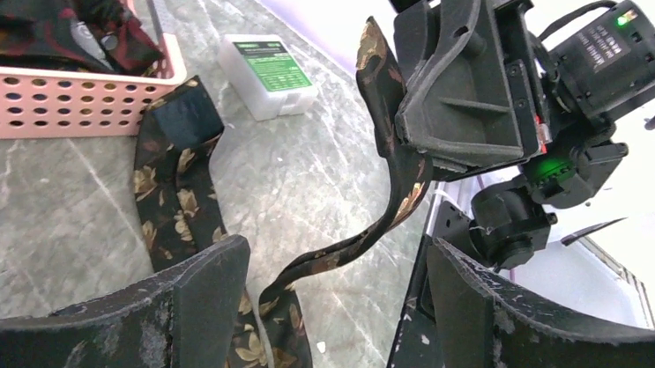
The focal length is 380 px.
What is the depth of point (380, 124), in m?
0.132
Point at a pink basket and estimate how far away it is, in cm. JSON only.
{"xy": [40, 104], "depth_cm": 28.5}
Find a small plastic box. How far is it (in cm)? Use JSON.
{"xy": [268, 78], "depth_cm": 45.3}
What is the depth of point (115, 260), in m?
0.302
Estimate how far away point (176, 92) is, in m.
0.331
